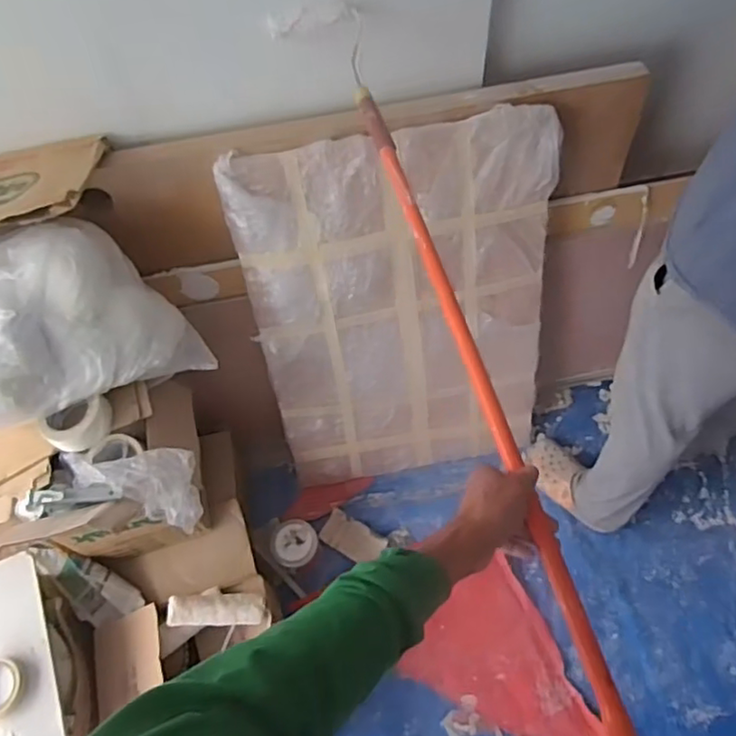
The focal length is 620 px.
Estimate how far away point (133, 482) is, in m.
1.027
